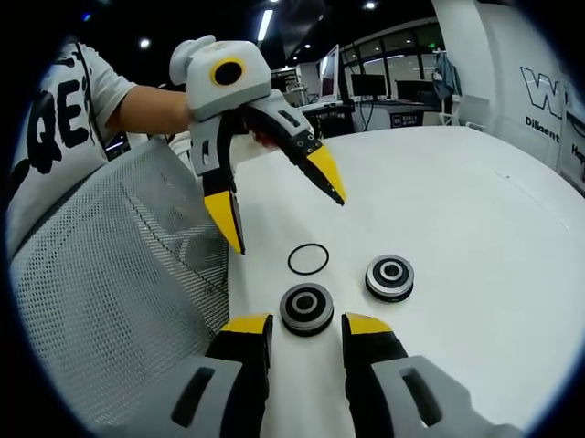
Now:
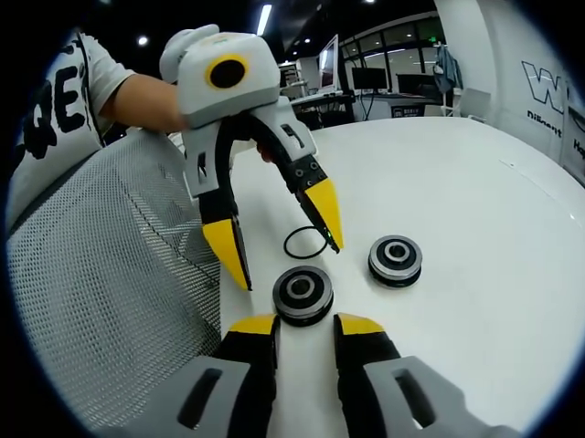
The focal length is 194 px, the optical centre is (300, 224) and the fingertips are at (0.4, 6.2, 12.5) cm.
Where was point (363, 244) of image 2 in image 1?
[361, 261]
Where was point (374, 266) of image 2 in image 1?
[370, 284]
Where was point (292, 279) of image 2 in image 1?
[297, 295]
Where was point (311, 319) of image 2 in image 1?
[314, 331]
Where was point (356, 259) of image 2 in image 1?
[354, 275]
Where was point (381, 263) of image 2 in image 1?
[377, 281]
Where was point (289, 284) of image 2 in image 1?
[294, 299]
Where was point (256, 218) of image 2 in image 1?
[259, 232]
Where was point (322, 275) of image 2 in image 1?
[323, 291]
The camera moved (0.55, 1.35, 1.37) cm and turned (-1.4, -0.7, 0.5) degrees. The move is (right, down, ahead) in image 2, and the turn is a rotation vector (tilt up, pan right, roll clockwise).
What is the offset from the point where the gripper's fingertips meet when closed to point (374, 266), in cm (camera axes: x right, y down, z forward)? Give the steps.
In image 1: (370, 284)
Lens distortion: too large to triangulate
Depth by eye ≈ 13.2 cm
Right of the camera ≈ 5.4 cm
Down from the camera ≈ 3.1 cm
From the fingertips = (right, down, depth) − fingertips = (5.4, 3.1, 13.2) − (0.4, 6.2, 12.5) = (5.0, -3.1, 0.7) cm
Would the fingertips close on that exact spot? no
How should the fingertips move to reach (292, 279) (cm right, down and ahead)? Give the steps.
In image 1: (297, 295)
Lens distortion: too large to triangulate
Depth by eye ≈ 13.5 cm
Right of the camera ≈ -0.6 cm
Down from the camera ≈ 4.0 cm
From the fingertips = (right, down, depth) − fingertips = (-0.6, 4.0, 13.5) − (0.4, 6.2, 12.5) = (-1.0, -2.2, 1.0) cm
Would the fingertips close on that exact spot? no
